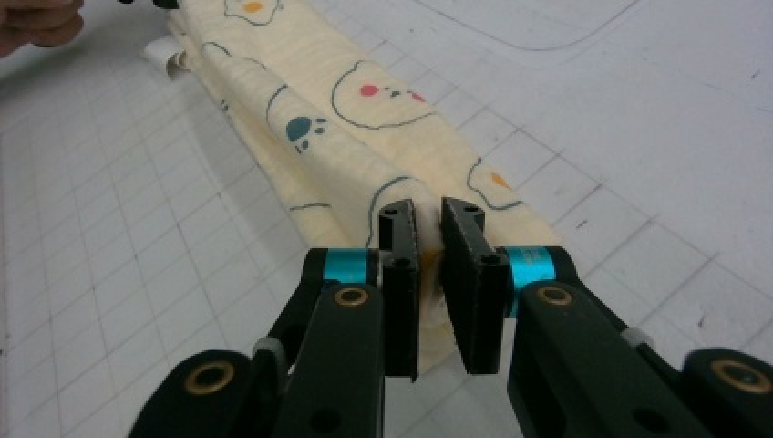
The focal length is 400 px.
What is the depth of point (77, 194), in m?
0.225
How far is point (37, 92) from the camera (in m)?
0.308
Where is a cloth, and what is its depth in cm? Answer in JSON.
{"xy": [356, 146], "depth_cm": 13.8}
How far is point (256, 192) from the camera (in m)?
0.184
